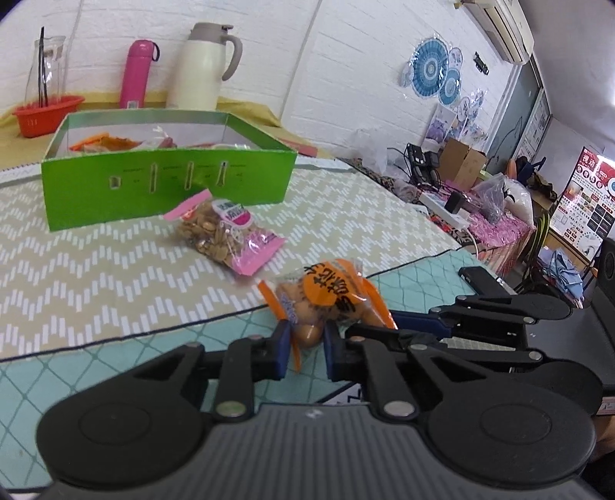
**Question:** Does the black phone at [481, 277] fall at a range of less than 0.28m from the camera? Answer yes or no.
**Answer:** No

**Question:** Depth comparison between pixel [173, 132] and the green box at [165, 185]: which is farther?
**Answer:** Pixel [173, 132]

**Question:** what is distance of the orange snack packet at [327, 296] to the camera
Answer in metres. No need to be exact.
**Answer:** Around 0.16m

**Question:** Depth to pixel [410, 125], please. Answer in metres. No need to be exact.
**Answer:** Around 1.22m

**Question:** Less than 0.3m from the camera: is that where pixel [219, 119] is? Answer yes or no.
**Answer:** No

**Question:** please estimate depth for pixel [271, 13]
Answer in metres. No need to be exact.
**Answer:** Around 0.58m

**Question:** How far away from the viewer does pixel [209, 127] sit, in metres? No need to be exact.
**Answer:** Around 0.42m

